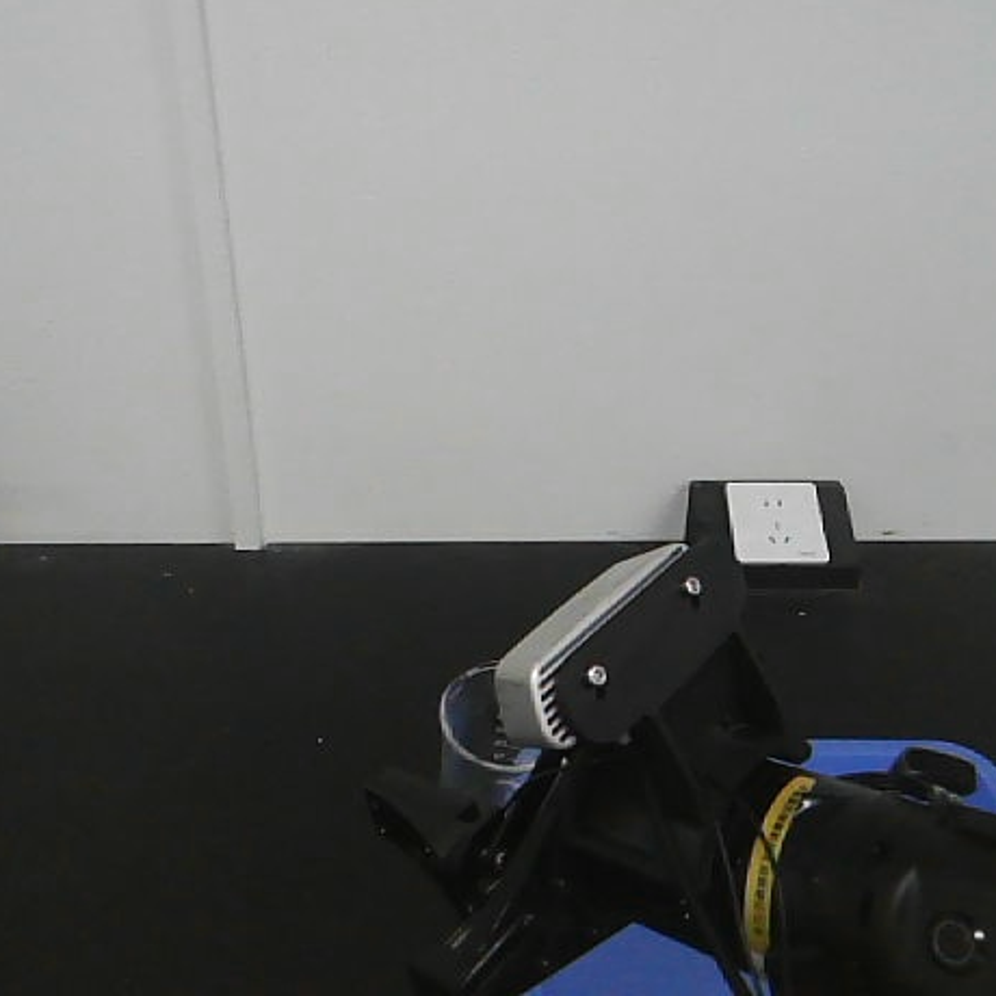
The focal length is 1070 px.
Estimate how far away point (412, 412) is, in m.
1.011
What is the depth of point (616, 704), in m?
0.280
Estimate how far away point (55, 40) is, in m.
0.872
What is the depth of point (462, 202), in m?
0.932
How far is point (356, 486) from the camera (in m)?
1.042
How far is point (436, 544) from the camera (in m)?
1.069
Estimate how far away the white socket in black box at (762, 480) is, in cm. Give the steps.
Edge pixels: (689, 481), (836, 479)
Actual size: about 14.3 cm
Apparent size = sqrt((836 - 689)^2 + (481 - 479)^2) = 147 px
Depth = focal length * actual size / apparent size = 1070 * 14.3 / 147 = 104.1 cm
